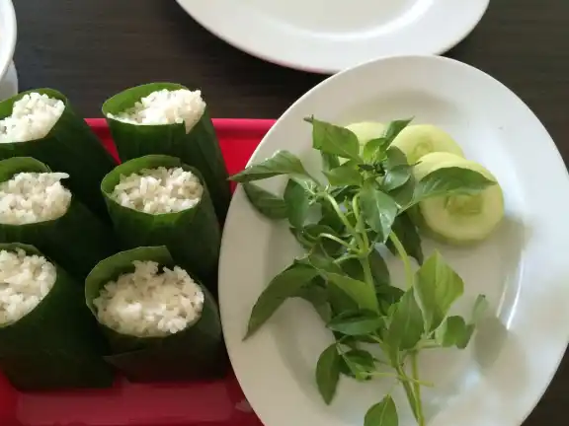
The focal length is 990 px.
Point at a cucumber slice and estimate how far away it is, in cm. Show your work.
Position in the image: (458, 207)
Endpoints: (420, 160), (485, 238)
Size in pixels = √((485 − 420)² + (238 − 160)²) = 102 px
Actual size ≈ 5.3 cm
Depth = focal length × actual size / size in pixels = 990 × 5.3 / 102 = 51.4 cm
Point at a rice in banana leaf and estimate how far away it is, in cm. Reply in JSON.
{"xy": [37, 213], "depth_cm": 45.6}
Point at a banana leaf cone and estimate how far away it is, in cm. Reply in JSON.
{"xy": [40, 336], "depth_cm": 44.9}
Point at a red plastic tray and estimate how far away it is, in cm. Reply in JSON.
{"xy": [111, 406], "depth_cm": 50.6}
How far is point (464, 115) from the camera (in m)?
0.561
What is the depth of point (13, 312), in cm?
43.6
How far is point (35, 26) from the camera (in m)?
0.614
